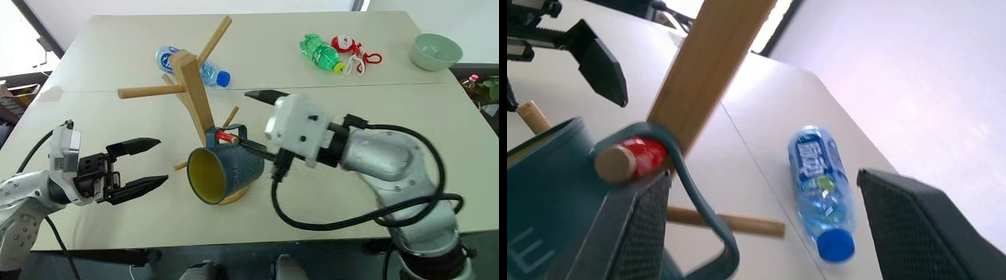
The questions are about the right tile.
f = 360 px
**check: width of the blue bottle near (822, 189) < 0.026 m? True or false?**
False.

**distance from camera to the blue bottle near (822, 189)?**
41.5 cm.

